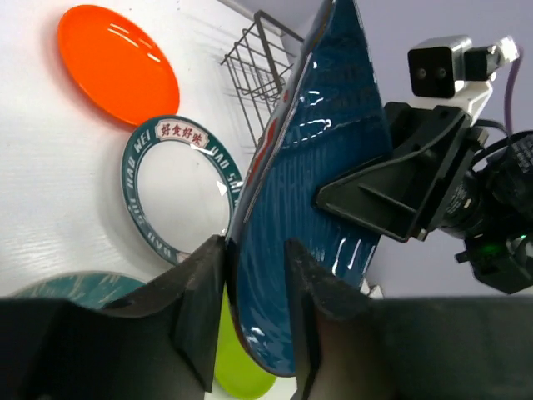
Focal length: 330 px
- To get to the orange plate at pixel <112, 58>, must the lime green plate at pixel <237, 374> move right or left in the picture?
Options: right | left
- left
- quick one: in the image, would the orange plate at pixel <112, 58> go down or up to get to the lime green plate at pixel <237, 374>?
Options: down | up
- down
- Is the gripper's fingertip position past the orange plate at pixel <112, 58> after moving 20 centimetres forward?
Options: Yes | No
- No
